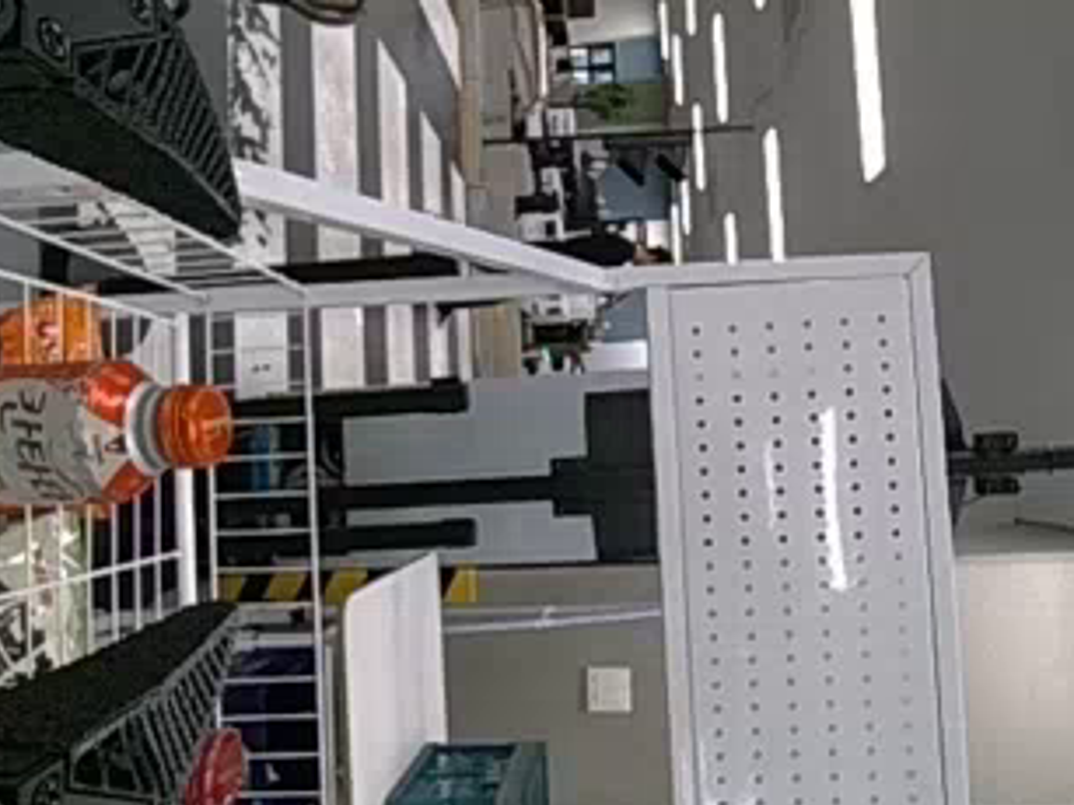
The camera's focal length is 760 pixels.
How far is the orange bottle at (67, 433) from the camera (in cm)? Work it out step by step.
Actual size ≈ 6.1 cm
Opposite edges: (64, 367), (71, 507)
Size in the image = √((71 − 64)² + (507 − 367)²) = 140 px
Distance = focal length × actual size ÷ size in the image = 760 × 6.1 ÷ 140 = 33.1 cm
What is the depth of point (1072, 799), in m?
1.965
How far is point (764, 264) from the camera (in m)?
0.516
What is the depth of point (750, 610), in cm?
51.0
